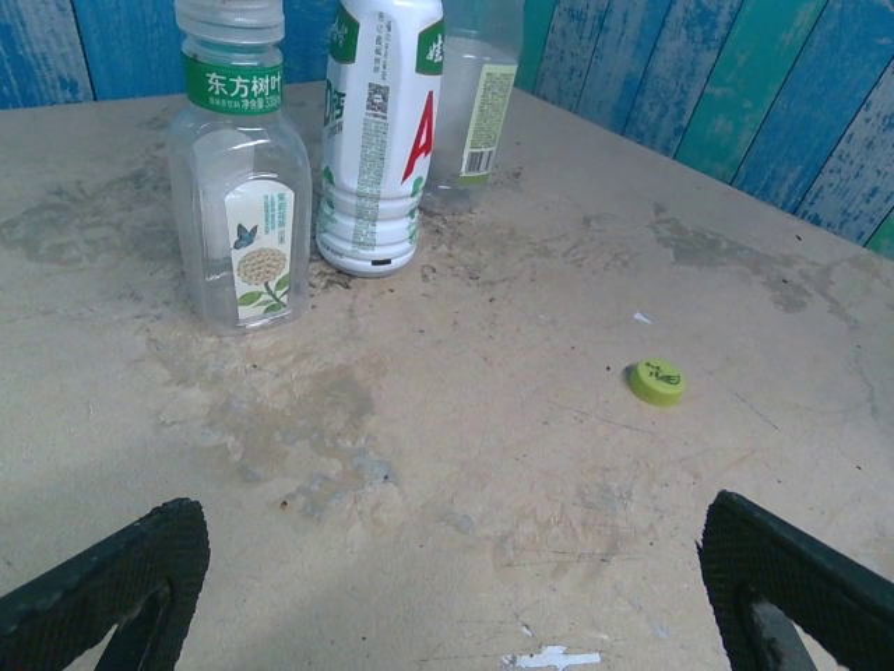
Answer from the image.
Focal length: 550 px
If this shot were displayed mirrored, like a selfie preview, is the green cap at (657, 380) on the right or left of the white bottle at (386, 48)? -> left
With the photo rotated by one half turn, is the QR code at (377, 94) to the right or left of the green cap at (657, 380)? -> right
